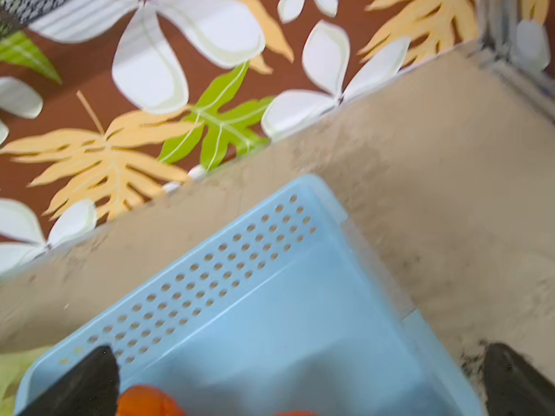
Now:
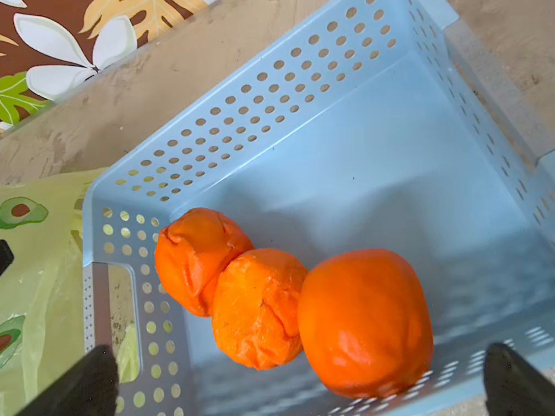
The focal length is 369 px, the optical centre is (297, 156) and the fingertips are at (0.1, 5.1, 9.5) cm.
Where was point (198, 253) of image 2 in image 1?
out of view
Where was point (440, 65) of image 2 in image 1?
[348, 247]
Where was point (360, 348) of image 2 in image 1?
out of view
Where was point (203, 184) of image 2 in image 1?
[146, 360]
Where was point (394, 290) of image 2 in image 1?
out of view
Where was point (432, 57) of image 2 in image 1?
[341, 241]
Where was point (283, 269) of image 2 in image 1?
out of view
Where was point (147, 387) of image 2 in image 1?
out of view
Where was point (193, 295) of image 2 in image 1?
out of view
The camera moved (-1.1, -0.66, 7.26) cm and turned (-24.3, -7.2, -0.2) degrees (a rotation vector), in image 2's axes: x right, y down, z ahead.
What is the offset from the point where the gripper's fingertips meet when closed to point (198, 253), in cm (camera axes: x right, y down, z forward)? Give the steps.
In image 1: out of view, so can't triangulate
Depth: about 24.9 cm
Right of the camera: about -6.7 cm
Down from the camera: about 6.1 cm
Offset = (right, down, depth) - fingertips = (-6.7, 6.1, 24.9) - (0.1, 5.1, 9.5) = (-6.8, 1.0, 15.4) cm
Between the fingers? no
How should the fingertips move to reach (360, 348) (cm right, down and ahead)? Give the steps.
In image 1: out of view, so can't triangulate
Depth: about 17.9 cm
Right of the camera: about 3.1 cm
Down from the camera: about 8.7 cm
Offset = (right, down, depth) - fingertips = (3.1, 8.7, 17.9) - (0.1, 5.1, 9.5) = (3.0, 3.6, 8.4) cm
Between the fingers? no
